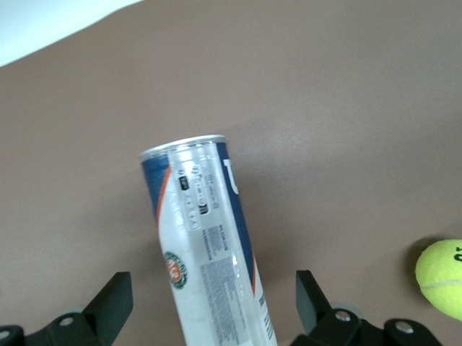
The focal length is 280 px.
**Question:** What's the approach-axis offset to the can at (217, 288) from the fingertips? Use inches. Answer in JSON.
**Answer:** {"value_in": 1.6}

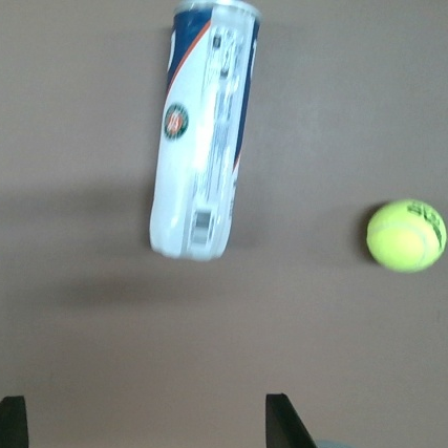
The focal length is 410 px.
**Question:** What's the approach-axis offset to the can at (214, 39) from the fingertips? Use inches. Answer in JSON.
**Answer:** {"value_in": 7.3}

